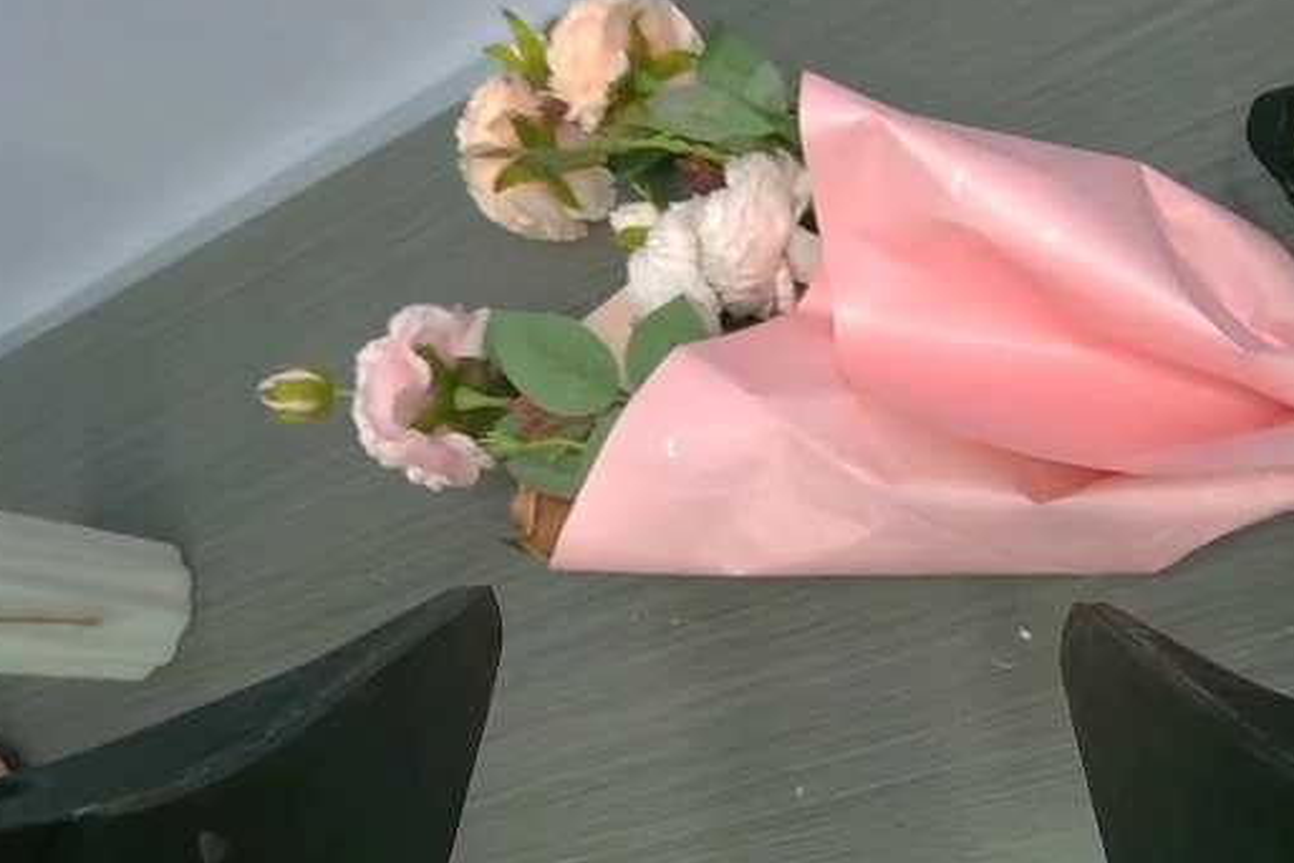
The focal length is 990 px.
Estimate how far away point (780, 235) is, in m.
0.376
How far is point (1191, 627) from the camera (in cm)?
34.4
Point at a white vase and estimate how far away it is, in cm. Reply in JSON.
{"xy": [79, 604], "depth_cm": 50.0}
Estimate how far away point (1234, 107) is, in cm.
38.0
